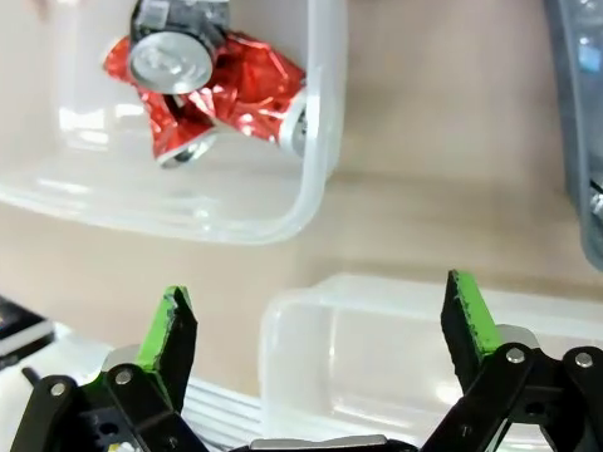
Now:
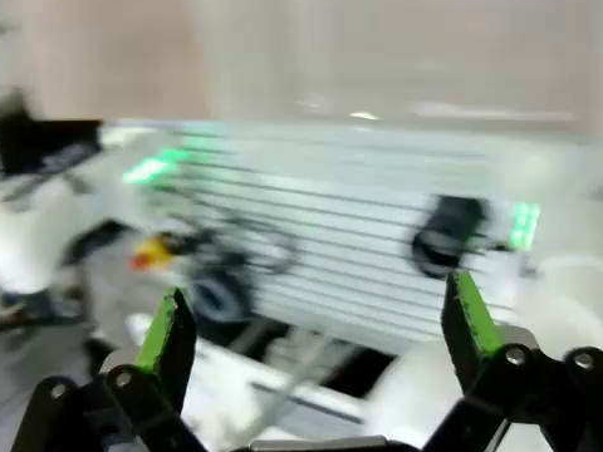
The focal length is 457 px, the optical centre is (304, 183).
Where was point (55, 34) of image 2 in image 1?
[23, 217]
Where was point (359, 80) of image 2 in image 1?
[395, 398]
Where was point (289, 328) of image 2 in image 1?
out of view
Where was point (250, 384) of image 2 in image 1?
out of view
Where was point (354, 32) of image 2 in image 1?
[402, 359]
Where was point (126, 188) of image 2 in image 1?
hidden
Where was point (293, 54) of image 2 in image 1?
[328, 361]
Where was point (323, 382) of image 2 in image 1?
out of view
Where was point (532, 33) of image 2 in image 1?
hidden
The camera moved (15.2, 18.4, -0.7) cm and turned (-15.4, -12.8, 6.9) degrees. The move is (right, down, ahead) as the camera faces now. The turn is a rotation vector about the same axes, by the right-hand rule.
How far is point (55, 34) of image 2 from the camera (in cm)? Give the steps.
Same point in image 1: (23, 217)
Lens distortion: too large to triangulate
Depth ~ 69.9 cm
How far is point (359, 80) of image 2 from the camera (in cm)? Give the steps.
Same point in image 1: (395, 398)
Lens distortion: too large to triangulate
Depth ~ 43.5 cm
